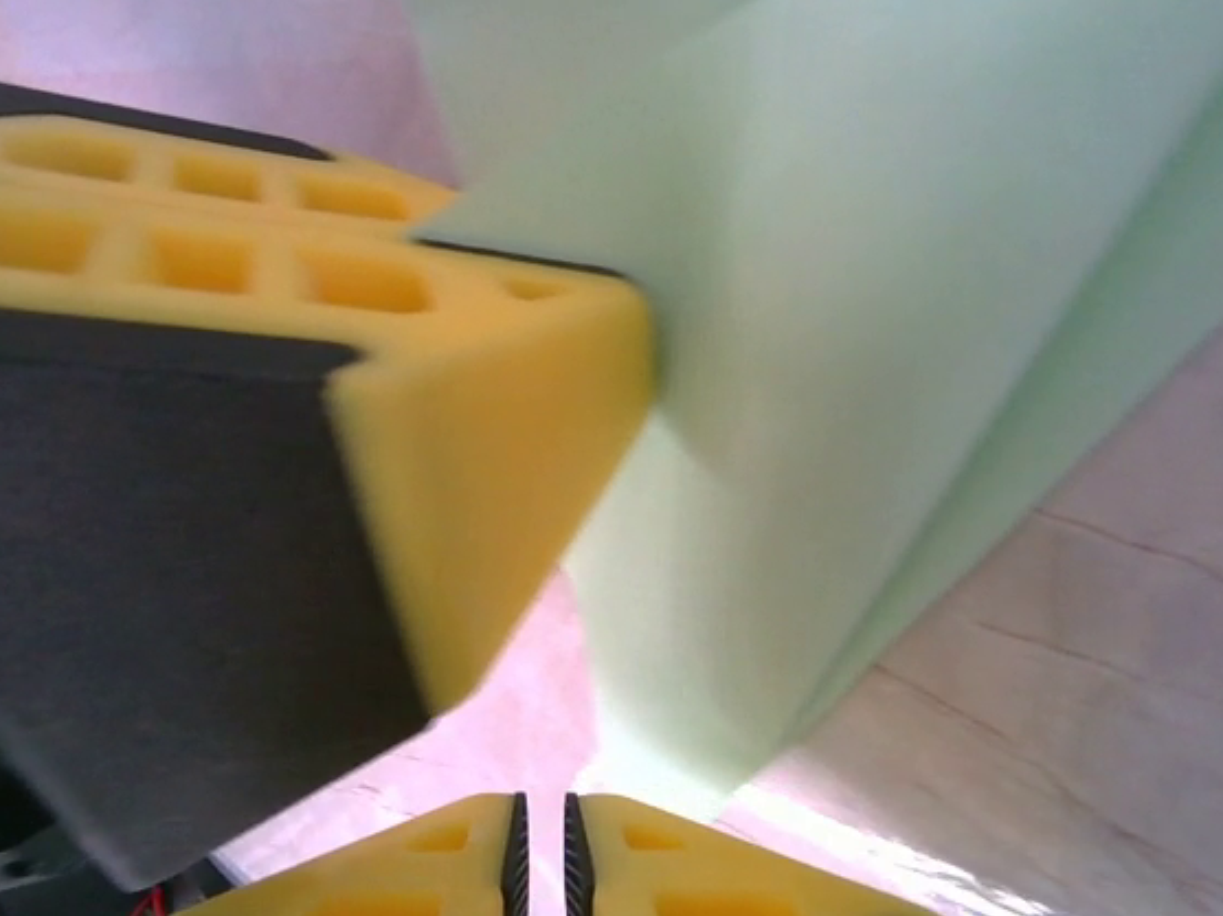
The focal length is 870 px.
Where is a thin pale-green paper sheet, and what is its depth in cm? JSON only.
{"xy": [925, 220], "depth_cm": 6.6}
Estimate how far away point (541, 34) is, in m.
0.085
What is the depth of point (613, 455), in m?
0.084
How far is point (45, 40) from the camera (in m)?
0.170
